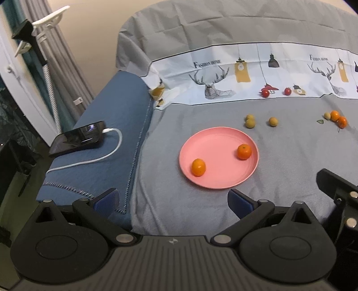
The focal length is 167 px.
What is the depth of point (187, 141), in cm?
45.3
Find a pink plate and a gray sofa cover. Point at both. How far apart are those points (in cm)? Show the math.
Pink plate: pixel (214, 176), depth ≈ 38.4 cm
Gray sofa cover: pixel (201, 213), depth ≈ 33.4 cm
Gap across the image ≈ 8.0 cm
Depth gap = 38.4 - 33.4 = 5.0 cm
Distance = √(gap across the image² + depth gap²) = √(8.0² + 5.0²) = 9.4 cm
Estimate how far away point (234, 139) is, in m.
0.439
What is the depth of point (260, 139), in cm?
42.7
